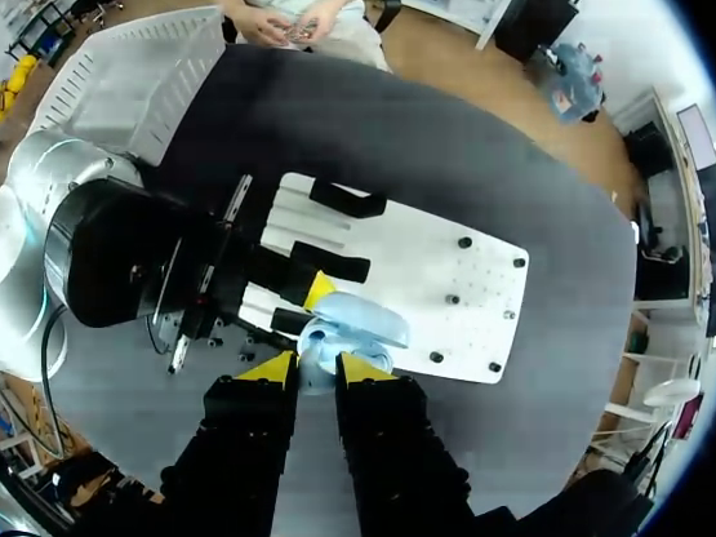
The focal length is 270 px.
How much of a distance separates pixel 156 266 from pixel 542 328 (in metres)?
0.40

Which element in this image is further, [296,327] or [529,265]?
[529,265]

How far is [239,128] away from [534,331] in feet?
1.43

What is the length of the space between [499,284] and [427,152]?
170mm

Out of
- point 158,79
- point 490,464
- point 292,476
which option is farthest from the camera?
point 490,464

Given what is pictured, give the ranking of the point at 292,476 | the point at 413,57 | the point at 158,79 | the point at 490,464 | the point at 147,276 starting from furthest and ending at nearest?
the point at 413,57
the point at 490,464
the point at 292,476
the point at 158,79
the point at 147,276

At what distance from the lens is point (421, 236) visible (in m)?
0.27

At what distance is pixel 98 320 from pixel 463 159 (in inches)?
14.11

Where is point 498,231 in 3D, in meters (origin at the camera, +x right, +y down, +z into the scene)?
(0.167, -0.041, 0.291)

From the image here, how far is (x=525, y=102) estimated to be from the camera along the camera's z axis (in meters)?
1.22

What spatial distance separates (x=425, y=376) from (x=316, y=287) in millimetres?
192

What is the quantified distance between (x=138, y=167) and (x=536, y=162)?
0.54m

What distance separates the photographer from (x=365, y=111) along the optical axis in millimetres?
282

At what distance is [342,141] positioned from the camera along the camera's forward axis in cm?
27.5

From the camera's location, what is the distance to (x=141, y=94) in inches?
7.59

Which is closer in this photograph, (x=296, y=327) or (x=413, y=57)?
(x=296, y=327)

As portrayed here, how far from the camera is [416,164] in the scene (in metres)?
0.28

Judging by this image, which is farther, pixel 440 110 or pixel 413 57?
pixel 413 57

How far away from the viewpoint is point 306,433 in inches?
9.76

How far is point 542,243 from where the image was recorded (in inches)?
11.83

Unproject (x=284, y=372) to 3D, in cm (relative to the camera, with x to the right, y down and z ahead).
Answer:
(-3.0, 4.5, 10.7)

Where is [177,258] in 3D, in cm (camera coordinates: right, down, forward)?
(-9.8, -0.5, 12.5)

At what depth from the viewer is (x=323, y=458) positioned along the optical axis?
248mm
